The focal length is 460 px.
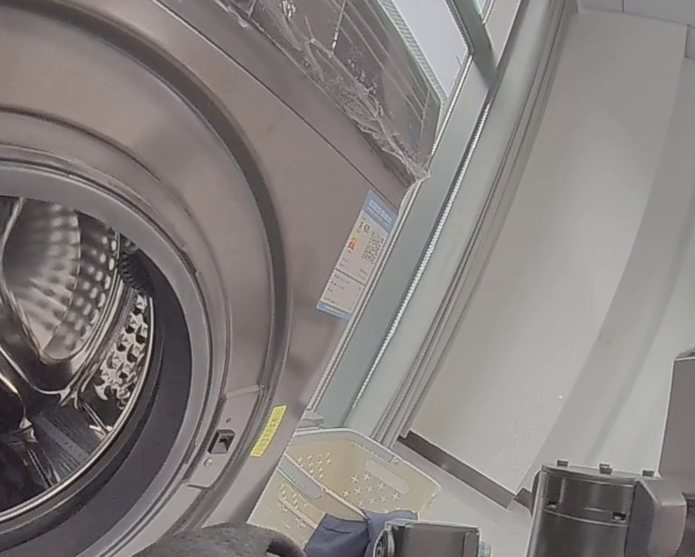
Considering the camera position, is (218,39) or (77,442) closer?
(218,39)

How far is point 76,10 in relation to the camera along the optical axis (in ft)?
0.535

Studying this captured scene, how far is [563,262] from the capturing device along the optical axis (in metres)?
2.340

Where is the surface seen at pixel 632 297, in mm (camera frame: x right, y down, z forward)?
(1495, 76, 2276)

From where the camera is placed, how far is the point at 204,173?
263 mm

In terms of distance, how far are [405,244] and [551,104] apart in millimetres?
1269

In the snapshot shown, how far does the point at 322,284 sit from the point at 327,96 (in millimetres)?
149

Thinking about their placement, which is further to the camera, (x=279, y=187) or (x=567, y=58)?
(x=567, y=58)

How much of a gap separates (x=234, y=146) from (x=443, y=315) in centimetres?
206.4

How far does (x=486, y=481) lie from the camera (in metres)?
2.269

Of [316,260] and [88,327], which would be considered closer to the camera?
[316,260]

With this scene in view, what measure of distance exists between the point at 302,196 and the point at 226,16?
0.440 feet

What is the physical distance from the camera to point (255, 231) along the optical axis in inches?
12.28

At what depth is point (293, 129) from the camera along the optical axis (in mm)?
292

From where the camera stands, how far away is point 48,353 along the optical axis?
496mm

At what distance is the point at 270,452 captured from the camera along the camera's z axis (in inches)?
16.33

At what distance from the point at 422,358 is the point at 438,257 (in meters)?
0.497

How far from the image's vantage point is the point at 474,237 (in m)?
2.206

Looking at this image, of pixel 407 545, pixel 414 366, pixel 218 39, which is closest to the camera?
pixel 407 545

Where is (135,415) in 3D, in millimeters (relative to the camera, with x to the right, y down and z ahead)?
(-179, 118, 351)

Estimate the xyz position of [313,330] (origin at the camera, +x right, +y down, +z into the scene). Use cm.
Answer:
(-2.9, 4.5, 39.8)

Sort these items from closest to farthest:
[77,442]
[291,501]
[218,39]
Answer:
[218,39] < [77,442] < [291,501]

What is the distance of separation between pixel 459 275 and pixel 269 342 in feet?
6.430
